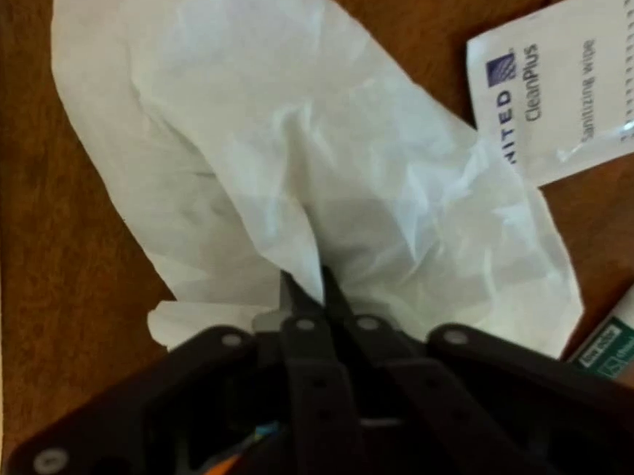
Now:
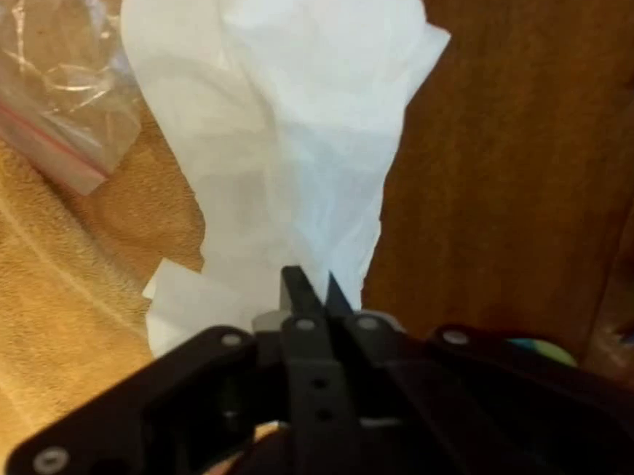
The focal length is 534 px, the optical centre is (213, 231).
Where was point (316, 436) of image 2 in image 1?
on the gripper
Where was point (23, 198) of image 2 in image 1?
out of view
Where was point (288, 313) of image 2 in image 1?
on the gripper
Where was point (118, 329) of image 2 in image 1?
out of view
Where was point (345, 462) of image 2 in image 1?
on the gripper
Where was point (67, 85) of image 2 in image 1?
out of view
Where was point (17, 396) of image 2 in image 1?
out of view
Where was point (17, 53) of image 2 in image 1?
out of view
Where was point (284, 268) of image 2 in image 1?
moved
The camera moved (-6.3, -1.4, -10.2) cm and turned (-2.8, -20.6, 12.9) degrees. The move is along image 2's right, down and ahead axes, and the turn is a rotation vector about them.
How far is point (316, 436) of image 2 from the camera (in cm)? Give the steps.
Same point in image 1: it moves with the camera, so can't triangulate
Depth by eye: about 8.3 cm
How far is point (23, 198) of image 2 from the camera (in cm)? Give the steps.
Same point in image 1: out of view, so can't triangulate
Depth by eye: about 28.2 cm
